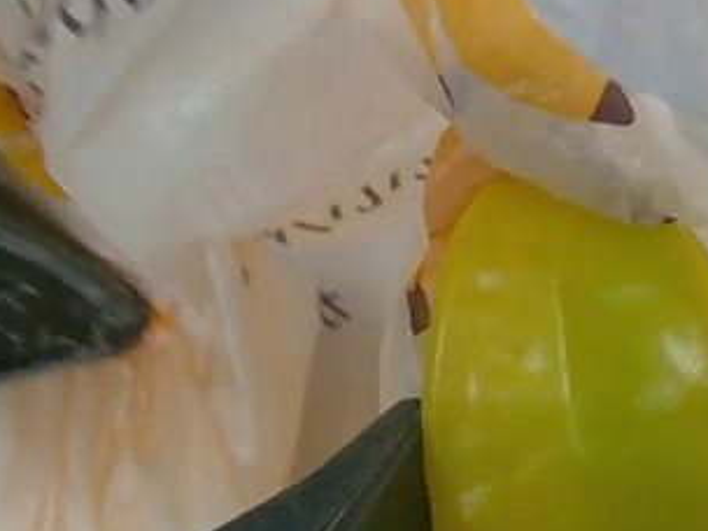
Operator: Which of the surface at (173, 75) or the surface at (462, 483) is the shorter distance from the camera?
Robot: The surface at (462, 483) is closest.
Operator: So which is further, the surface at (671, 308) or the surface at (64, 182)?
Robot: The surface at (64, 182) is more distant.
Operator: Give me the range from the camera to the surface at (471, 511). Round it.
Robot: It's roughly 0.12 m from the lens.
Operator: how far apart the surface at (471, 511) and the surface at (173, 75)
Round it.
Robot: roughly 0.09 m
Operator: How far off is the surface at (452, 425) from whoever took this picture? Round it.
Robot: About 0.12 m from the camera.
